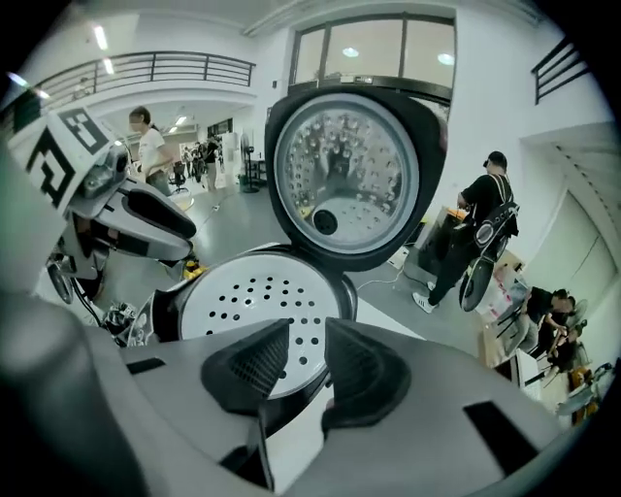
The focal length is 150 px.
i need the depth for the tray located at (253,297)
Options: 24.1 cm | 14.6 cm | 8.8 cm | 5.3 cm
24.1 cm

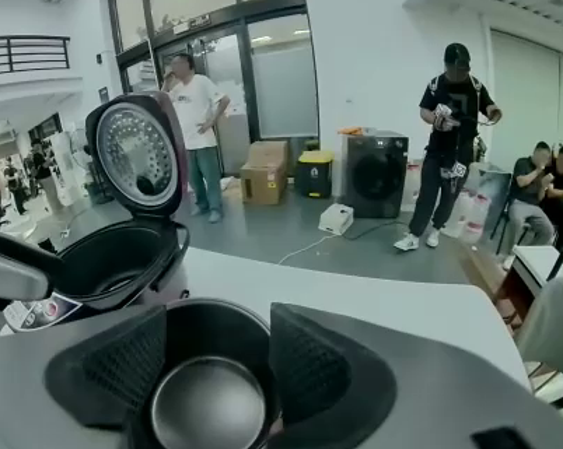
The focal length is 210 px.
i need the depth for the surface at (193,34)
Options: 226.6 cm | 119.7 cm | 429.0 cm
226.6 cm

